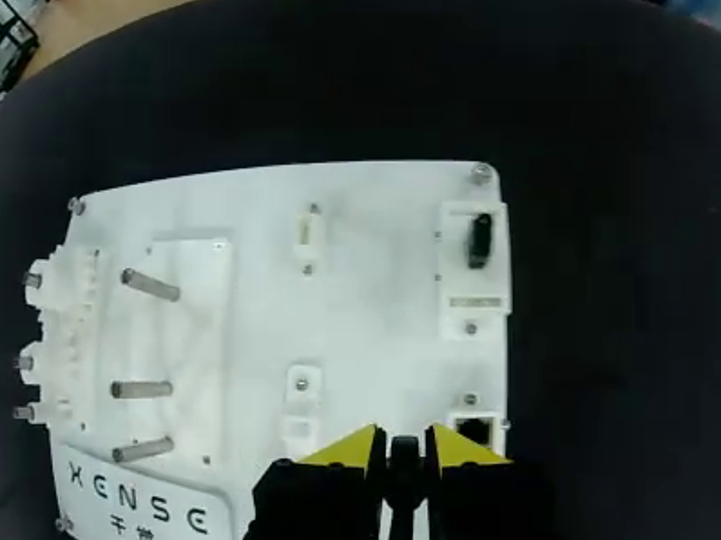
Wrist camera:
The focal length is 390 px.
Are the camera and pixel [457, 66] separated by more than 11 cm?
Yes
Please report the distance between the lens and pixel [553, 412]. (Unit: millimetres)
155 mm or so.
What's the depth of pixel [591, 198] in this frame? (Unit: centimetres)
Its depth is about 18.0 cm.
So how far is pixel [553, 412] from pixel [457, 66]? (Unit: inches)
About 8.3 in apart.
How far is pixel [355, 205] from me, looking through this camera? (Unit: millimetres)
Around 194 mm.
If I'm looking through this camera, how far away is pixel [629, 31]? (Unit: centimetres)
Approximately 21.1 cm.
